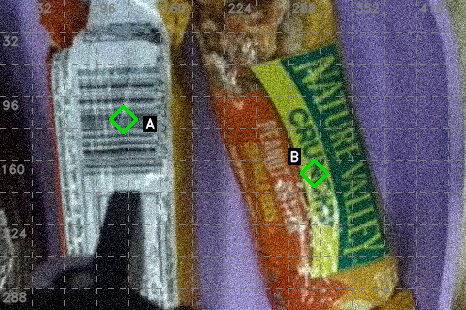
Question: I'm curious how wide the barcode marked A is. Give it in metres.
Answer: 0.023 meters

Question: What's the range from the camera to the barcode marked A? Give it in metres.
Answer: 0.186 meters

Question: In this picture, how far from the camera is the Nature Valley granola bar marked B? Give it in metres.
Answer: 0.186 meters

